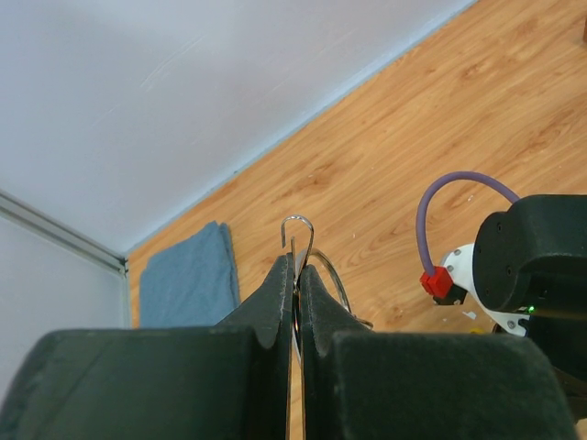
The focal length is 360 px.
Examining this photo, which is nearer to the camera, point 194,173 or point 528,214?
point 528,214

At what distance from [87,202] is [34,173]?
10.0cm

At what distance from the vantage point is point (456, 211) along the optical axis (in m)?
0.476

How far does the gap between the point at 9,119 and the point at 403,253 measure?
2.076 feet

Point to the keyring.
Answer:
[298, 230]

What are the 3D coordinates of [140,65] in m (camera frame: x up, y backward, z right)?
(0.257, -0.577, -0.258)

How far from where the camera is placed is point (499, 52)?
58.6cm

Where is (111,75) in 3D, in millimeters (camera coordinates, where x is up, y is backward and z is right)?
(238, -570, -302)

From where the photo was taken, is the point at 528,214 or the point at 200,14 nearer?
the point at 528,214

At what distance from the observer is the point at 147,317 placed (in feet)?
2.029

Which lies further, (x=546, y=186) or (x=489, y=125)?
(x=489, y=125)

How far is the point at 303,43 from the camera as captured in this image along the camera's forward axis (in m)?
0.649

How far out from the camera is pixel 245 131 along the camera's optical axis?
28.39 inches

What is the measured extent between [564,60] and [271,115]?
0.487 m

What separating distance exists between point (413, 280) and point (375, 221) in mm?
109

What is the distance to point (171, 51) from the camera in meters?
0.581

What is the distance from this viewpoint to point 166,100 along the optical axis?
627mm

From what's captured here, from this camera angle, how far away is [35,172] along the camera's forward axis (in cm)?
62.2
